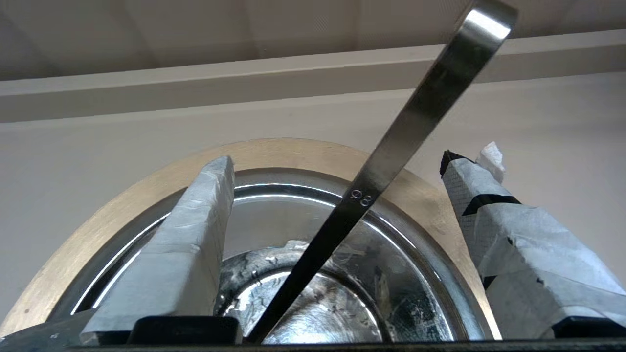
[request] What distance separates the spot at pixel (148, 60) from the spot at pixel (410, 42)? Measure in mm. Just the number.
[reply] 198
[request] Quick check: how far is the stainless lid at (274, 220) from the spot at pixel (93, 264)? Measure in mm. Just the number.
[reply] 108
